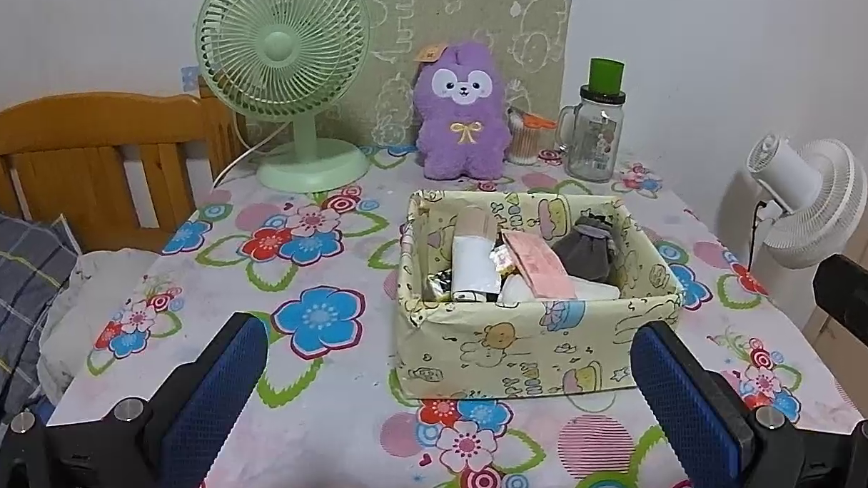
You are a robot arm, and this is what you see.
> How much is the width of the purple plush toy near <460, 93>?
12.5 centimeters
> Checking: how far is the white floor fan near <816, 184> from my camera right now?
63.4 centimeters
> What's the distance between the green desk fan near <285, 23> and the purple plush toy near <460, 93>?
27.8 centimeters
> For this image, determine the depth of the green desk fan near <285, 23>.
44.9 centimeters
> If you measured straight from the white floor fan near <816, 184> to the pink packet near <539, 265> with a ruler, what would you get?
72.2 centimeters
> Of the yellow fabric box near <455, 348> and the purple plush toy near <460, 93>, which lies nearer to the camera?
The yellow fabric box
